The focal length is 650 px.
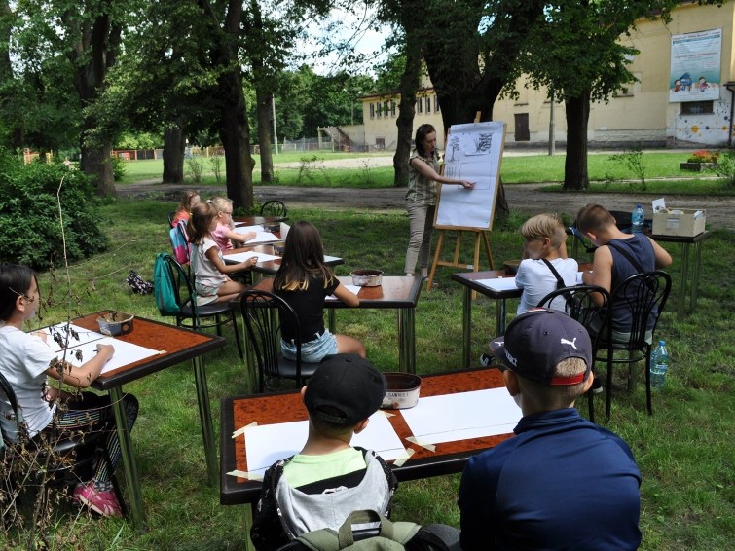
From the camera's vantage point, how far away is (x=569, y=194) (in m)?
15.8

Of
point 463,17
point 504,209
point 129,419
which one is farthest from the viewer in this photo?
point 504,209

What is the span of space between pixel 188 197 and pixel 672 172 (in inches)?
691

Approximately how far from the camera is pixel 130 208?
15942 millimetres

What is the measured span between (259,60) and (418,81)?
372cm

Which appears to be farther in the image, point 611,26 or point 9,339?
point 611,26

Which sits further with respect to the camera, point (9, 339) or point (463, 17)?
point (463, 17)

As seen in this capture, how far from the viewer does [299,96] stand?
1401 centimetres

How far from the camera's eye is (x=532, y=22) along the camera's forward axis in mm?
8608

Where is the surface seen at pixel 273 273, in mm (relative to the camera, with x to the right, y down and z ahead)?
(-722, -19, 4912)

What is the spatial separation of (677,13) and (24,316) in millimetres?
40413

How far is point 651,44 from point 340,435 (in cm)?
4035

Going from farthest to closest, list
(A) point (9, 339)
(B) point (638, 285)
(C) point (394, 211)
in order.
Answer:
(C) point (394, 211) > (B) point (638, 285) > (A) point (9, 339)

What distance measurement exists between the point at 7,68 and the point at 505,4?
1435cm

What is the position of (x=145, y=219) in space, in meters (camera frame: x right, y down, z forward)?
(-4.79, -1.21, 13.81)

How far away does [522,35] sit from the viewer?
8.55 m

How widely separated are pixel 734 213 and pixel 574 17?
5.21 m

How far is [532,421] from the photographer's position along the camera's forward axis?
1.58 m

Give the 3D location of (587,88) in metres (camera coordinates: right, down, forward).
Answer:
(4.10, -3.50, 12.14)

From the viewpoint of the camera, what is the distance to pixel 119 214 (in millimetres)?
14790

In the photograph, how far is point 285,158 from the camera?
166 ft

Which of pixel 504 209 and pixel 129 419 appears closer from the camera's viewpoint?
pixel 129 419

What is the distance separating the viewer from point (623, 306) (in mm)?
4010
